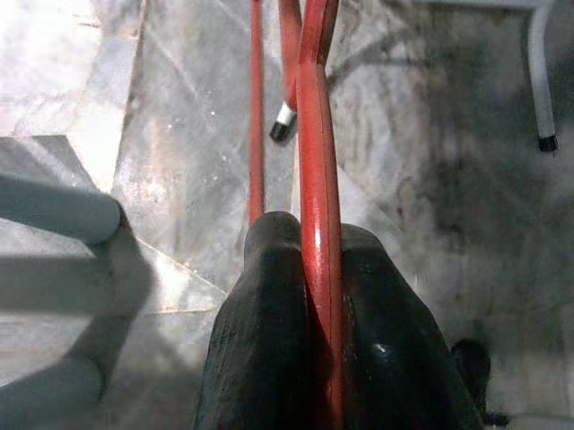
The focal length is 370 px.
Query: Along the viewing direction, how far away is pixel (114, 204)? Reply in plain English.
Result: The camera sees pixel (114, 204) at a depth of 59.8 centimetres.
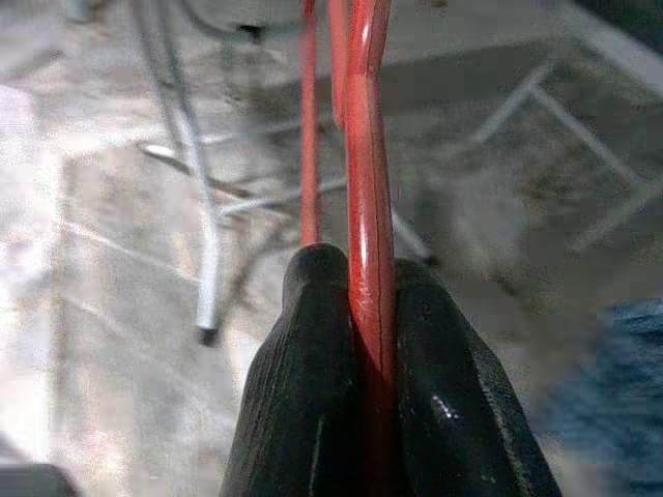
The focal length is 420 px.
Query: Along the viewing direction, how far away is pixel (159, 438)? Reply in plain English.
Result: The camera sees pixel (159, 438) at a depth of 70.8 centimetres.
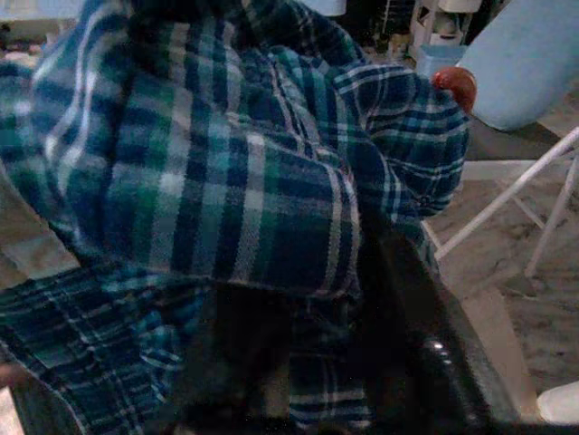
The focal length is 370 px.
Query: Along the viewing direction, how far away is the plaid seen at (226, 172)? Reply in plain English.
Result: The camera sees the plaid seen at (226, 172) at a depth of 5.8 centimetres.
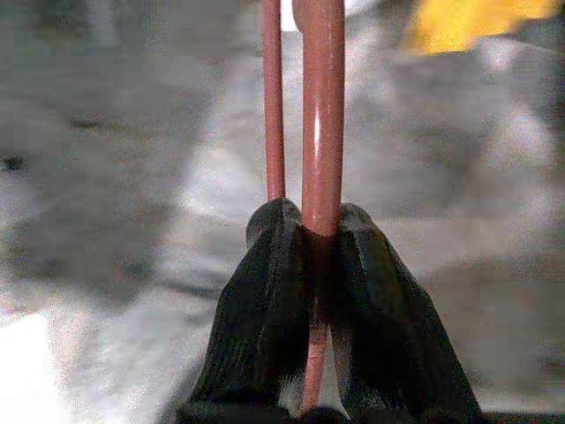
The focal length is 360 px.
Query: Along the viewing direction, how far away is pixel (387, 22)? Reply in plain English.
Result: The camera sees pixel (387, 22) at a depth of 87.2 centimetres.
